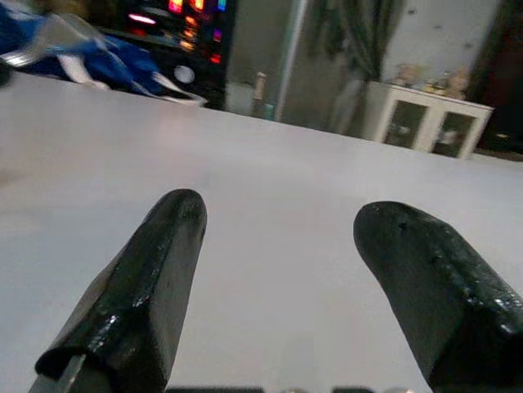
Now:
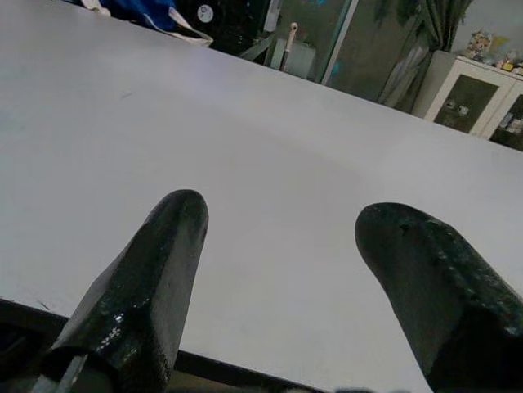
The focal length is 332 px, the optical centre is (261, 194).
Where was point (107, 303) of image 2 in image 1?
on the gripper
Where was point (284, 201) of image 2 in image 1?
hidden
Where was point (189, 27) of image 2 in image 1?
[178, 89]
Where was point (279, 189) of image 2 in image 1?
hidden
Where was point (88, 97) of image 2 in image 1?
[193, 186]
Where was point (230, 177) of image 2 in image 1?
hidden
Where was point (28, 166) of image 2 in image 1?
[240, 274]
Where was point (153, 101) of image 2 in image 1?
[238, 178]
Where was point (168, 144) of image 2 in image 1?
[298, 221]
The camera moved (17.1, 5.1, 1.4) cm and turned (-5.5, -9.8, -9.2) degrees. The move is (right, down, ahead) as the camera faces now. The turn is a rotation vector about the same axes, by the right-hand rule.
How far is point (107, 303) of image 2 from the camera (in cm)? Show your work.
In image 1: it moves with the camera, so can't triangulate
Depth by eye ≈ 5.8 cm
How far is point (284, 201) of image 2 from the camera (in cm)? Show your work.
In image 1: hidden, so can't triangulate
Depth by eye ≈ 27.0 cm
